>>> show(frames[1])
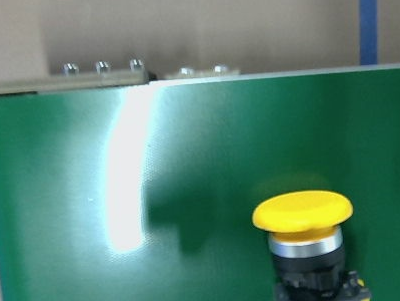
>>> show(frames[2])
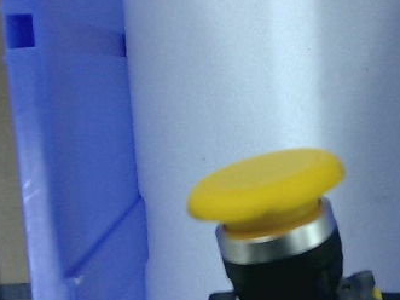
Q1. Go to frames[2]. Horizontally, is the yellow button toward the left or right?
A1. Right

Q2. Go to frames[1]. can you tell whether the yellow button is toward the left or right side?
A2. Right

